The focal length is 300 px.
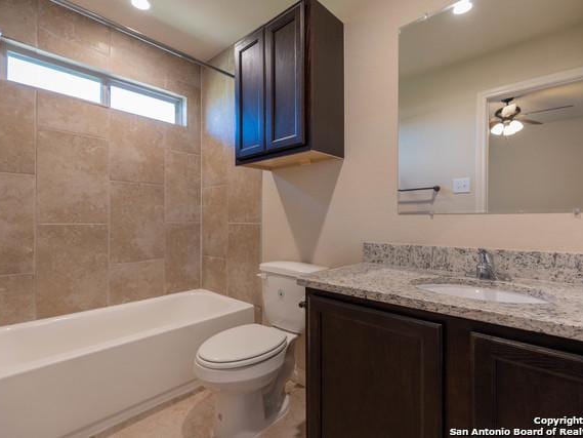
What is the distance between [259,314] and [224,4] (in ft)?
7.05

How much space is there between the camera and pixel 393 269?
137 centimetres

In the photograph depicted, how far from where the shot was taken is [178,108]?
267 cm

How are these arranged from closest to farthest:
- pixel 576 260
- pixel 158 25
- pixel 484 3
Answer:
pixel 576 260 < pixel 484 3 < pixel 158 25

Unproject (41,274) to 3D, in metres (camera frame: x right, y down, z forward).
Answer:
(-1.62, 0.36, 1.88)

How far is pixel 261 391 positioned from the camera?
159 cm

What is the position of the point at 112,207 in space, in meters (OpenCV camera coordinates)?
(-1.34, -0.08, 2.18)

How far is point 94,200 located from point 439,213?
7.29ft

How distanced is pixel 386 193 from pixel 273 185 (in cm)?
84

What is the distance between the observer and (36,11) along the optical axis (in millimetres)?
1835

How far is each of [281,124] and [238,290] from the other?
55.3 inches

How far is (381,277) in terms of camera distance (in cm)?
116

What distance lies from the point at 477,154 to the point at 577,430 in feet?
3.28

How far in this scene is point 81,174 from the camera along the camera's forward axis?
6.67 ft

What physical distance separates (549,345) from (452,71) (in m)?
1.21

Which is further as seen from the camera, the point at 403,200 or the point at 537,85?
the point at 403,200

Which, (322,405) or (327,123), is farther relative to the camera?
(327,123)

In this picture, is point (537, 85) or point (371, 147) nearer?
point (537, 85)

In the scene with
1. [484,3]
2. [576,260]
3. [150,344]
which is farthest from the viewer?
[150,344]

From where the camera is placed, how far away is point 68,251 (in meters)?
1.98

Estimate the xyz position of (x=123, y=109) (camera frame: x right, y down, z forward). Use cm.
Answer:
(-132, -86, 229)

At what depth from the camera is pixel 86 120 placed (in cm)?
205

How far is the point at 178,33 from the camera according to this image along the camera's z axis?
85.9 inches
